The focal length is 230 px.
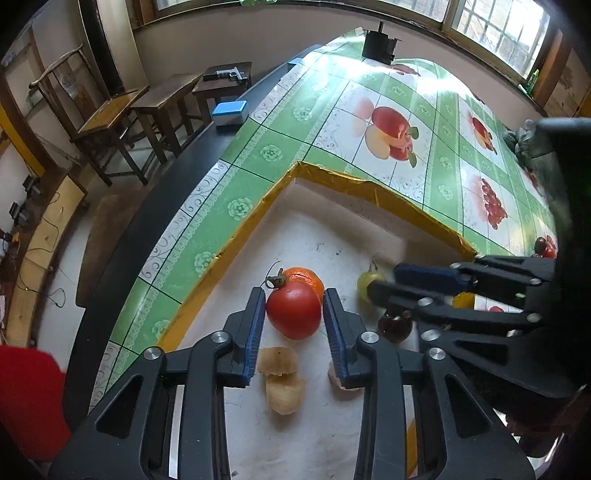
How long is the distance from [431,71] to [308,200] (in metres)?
0.422

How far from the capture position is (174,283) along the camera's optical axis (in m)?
0.163

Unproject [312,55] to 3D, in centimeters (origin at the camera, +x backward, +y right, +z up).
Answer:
(-26.4, 3.0, 28.7)

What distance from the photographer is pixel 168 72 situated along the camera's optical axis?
1.097 m

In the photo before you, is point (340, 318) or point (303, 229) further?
point (303, 229)

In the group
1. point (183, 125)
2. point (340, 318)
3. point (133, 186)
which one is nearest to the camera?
point (340, 318)

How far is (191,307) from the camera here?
137 millimetres

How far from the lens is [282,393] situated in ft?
0.408

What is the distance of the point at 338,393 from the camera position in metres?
0.143

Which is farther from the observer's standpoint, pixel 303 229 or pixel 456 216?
pixel 456 216

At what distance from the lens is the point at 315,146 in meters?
0.225

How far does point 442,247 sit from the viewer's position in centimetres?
17.5

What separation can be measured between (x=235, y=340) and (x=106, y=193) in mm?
1612

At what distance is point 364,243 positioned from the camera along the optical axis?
19.5cm

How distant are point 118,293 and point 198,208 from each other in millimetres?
116

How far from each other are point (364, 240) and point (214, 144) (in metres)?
0.201

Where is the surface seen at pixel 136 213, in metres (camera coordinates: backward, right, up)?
(-0.203, -0.169, 0.030)
